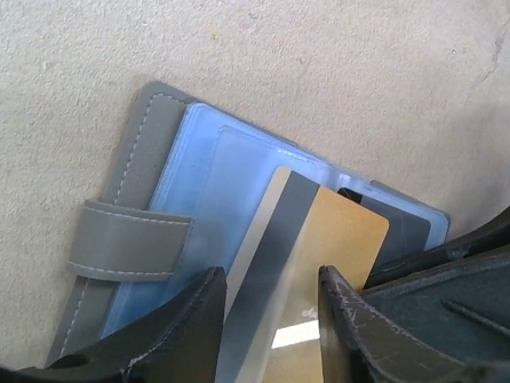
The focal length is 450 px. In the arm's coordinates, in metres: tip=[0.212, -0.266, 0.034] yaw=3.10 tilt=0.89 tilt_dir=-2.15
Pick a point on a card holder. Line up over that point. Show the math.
Card holder: pixel (141, 129)
Spot straight below the gripper: (257, 270)
Error right in the image ~ -0.037 m
Error up in the image ~ 0.048 m
Image right, in the arm's axes = (cos(yaw), sin(yaw)) = (cos(3.10), sin(3.10)) = (-0.999, 0.042)
Image up, in the arm's axes = (-sin(yaw), cos(yaw)) = (-0.042, -0.999)
Move = error right * image right + error up * image up = -0.037 * (-0.999, 0.042) + 0.048 * (-0.042, -0.999) = (0.035, -0.050) m
Target = tip + move = (0.212, -0.266) + (0.035, -0.050) = (0.247, -0.316) m
Length of the move = sqrt(0.035**2 + (-0.050)**2) = 0.061 m
Lined up before the move (within 0.02 m)? 0.061 >= 0.02, so no
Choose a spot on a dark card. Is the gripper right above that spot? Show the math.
Dark card: pixel (404, 223)
Spot straight below the gripper: (257, 270)
Error right in the image ~ 0.073 m
Error up in the image ~ 0.011 m
Image right, in the arm's axes = (cos(yaw), sin(yaw)) = (cos(3.10), sin(3.10)) = (-0.999, 0.042)
Image up, in the arm's axes = (-sin(yaw), cos(yaw)) = (-0.042, -0.999)
Move = error right * image right + error up * image up = 0.073 * (-0.999, 0.042) + 0.011 * (-0.042, -0.999) = (-0.073, -0.008) m
Target = tip + move = (0.212, -0.266) + (-0.073, -0.008) = (0.139, -0.274) m
Length of the move = sqrt((-0.073)**2 + (-0.008)**2) = 0.073 m
Lined up (within 0.02 m)? 0.073 >= 0.02, so no
